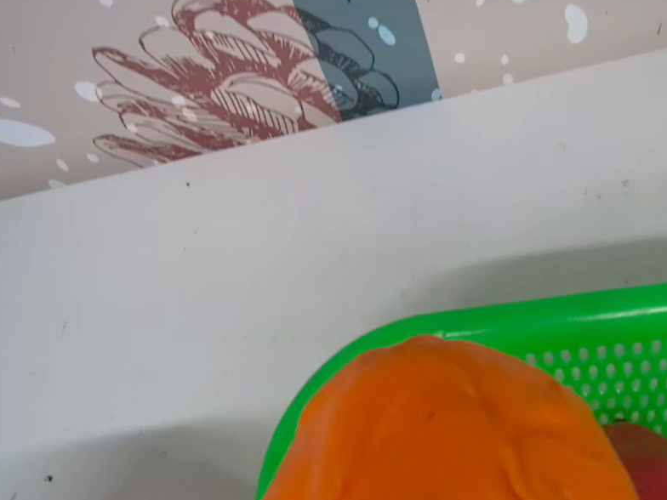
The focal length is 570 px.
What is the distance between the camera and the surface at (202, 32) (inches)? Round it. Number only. 19
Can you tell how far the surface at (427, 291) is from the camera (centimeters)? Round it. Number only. 37
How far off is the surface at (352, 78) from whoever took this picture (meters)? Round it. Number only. 0.49
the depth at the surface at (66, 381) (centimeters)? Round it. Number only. 45
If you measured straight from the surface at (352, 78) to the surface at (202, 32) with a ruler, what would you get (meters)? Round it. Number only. 0.11
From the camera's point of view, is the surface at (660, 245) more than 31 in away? no
